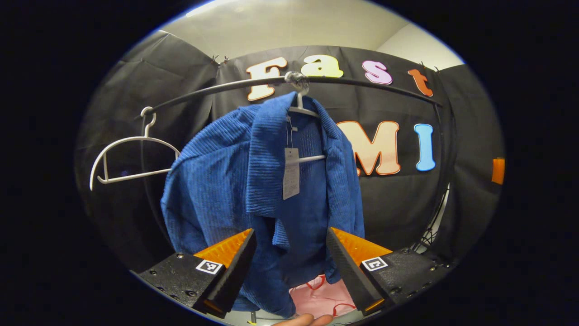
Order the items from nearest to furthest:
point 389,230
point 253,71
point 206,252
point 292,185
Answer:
point 206,252 → point 292,185 → point 389,230 → point 253,71

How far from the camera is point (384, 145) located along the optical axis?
1.945 ft

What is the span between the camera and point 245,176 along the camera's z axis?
0.15 metres

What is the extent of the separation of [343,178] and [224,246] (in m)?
0.21

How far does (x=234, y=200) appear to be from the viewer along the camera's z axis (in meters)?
0.14

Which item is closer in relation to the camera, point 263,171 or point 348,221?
point 263,171

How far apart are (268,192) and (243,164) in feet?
0.14

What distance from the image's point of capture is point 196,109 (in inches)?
24.41

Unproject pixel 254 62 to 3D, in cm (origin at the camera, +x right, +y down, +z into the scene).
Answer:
(-22.9, -74.9, 69.3)

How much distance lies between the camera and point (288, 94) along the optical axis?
19.6cm

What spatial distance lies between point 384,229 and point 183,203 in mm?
814

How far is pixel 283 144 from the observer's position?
0.17 m

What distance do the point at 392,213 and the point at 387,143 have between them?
1.320ft

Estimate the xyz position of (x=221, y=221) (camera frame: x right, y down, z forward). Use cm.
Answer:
(-6.9, 6.5, 12.3)

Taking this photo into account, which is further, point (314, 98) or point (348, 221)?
point (314, 98)

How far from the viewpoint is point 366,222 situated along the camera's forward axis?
2.032 feet

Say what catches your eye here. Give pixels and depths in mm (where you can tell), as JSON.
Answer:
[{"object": "hamper", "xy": [316, 296]}, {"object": "pale paper tag", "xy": [291, 174], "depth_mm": 220}, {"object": "blue shirt", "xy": [271, 180], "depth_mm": 153}, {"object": "white hanger", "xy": [300, 109]}, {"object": "black rail", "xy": [226, 86], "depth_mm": 212}]

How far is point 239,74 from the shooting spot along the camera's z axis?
708 millimetres
